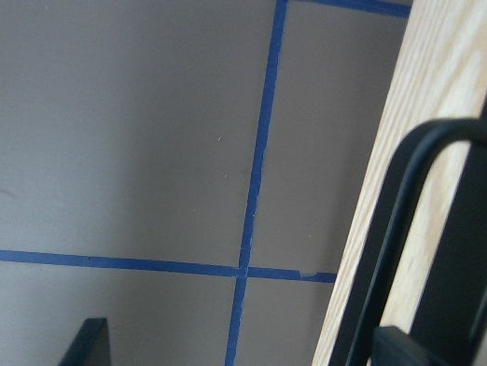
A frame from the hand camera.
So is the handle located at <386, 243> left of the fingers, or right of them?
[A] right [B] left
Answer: A
